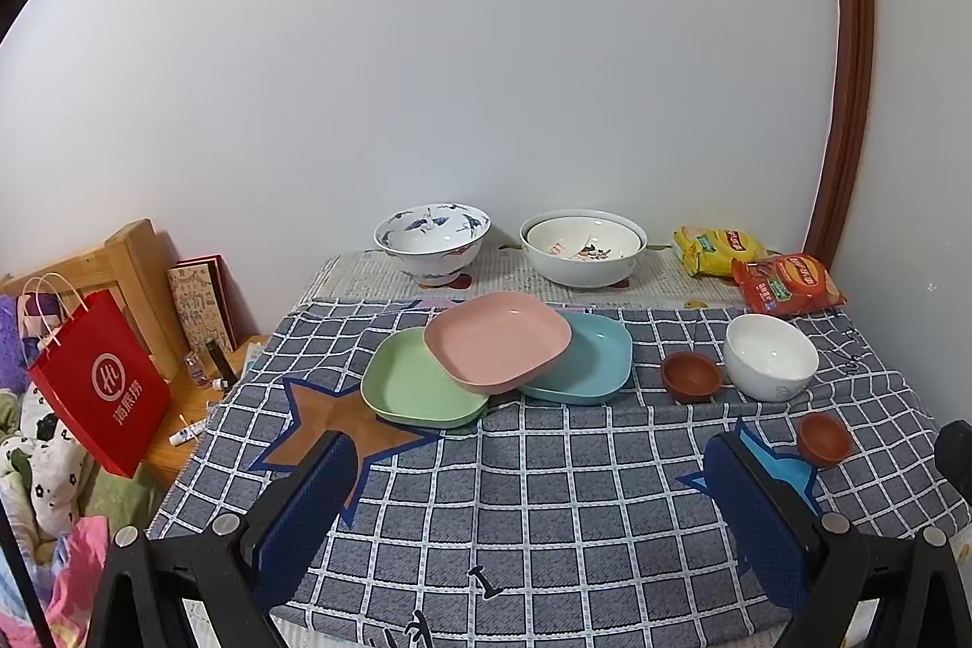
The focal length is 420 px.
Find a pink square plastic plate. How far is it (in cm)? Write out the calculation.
Location: (495, 341)
Opposite edges: (449, 374), (542, 302)
Size in the image = √((542 − 449)² + (374 − 302)²) = 118 px
Real size ≈ 13.4 cm
Distance = focal length × real size ÷ size in the image = 420 × 13.4 ÷ 118 = 47.7 cm
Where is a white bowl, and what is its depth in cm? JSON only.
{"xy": [769, 360], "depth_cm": 45.7}
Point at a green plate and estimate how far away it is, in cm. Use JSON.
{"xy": [404, 384], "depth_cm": 44.6}
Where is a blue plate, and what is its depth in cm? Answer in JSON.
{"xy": [592, 369], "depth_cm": 47.5}
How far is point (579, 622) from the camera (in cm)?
24.6
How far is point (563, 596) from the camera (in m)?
0.264
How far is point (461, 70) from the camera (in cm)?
56.6
